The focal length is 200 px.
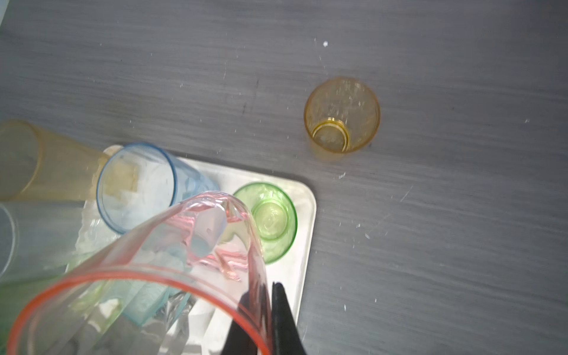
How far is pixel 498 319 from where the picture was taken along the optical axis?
0.255 metres

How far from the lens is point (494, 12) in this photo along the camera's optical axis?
0.312m

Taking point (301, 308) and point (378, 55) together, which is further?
point (378, 55)

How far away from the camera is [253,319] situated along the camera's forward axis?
80mm

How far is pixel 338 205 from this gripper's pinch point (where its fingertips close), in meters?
0.225

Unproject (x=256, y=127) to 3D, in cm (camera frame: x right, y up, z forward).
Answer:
(-3.3, 7.9, 33.4)

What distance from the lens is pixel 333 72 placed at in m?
0.331

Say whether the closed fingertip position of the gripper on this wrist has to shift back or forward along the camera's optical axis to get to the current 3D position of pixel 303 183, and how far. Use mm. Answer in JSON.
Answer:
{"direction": "forward", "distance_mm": 215}

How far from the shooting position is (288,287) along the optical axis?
0.956 ft

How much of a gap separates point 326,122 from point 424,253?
22.5 cm

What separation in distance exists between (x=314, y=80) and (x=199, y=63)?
212mm

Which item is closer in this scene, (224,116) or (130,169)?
(130,169)

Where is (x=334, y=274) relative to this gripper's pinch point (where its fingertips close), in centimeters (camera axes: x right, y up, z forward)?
(8.3, -7.8, 19.2)

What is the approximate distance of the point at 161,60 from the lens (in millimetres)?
375

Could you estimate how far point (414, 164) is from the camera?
29.4cm

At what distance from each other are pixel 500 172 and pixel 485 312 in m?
0.177

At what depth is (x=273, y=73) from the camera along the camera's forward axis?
34.4 cm

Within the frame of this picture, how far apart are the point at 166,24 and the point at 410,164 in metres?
0.496

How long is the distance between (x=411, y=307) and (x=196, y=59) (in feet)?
1.658

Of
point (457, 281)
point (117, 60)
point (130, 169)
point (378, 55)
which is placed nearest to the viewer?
point (130, 169)

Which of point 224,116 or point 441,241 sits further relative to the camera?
point 224,116

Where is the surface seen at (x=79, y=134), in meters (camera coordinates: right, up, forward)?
(-0.372, 0.078, 0.375)

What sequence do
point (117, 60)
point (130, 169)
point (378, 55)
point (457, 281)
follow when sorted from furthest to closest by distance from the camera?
point (117, 60) → point (378, 55) → point (457, 281) → point (130, 169)

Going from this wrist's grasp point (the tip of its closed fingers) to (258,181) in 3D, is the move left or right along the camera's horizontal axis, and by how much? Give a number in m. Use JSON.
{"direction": "left", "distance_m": 0.030}

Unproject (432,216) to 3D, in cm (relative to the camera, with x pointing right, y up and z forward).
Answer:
(22.1, -5.0, 28.2)

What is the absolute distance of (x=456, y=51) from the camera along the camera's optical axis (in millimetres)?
310

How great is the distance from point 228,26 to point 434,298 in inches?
20.56
